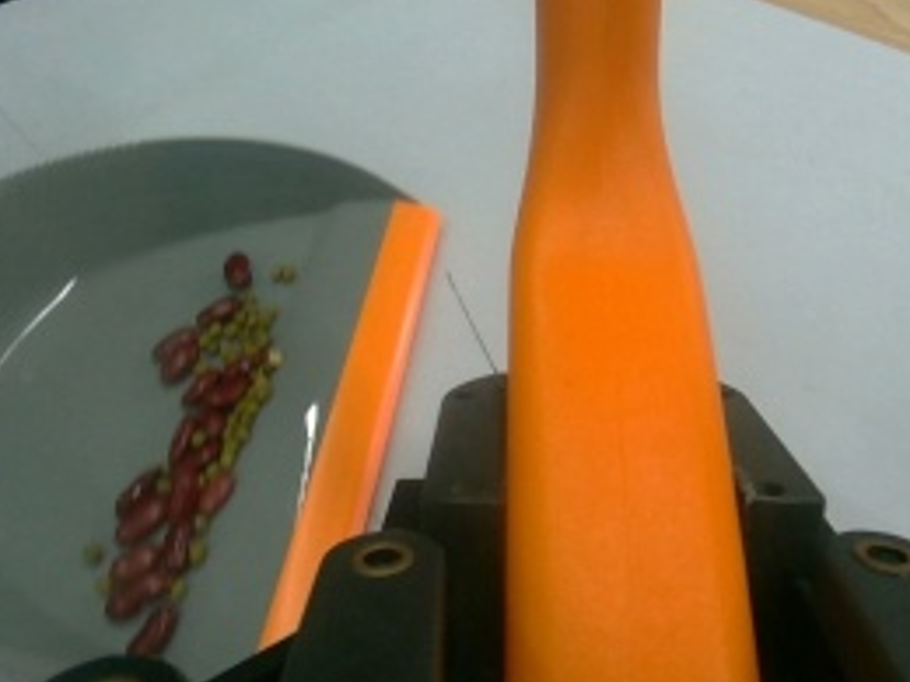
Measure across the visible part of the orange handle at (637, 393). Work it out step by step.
Physical size ≈ 2.3 cm
Opposite edges: (509, 395), (719, 392)
Size in pixels = √((719 - 509)² + (395 - 392)²) = 210 px
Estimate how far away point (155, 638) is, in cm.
18.9
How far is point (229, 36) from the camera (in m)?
0.373
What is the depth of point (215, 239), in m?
0.279
